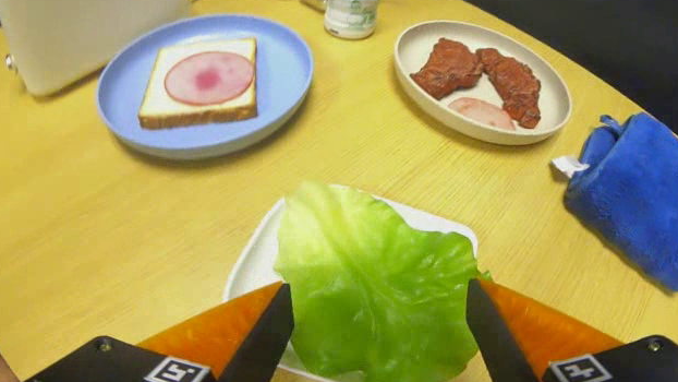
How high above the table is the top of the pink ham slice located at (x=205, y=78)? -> ~23 mm
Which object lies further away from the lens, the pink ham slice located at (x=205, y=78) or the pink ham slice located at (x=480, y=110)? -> The pink ham slice located at (x=480, y=110)
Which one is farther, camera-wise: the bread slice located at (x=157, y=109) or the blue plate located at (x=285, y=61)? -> The blue plate
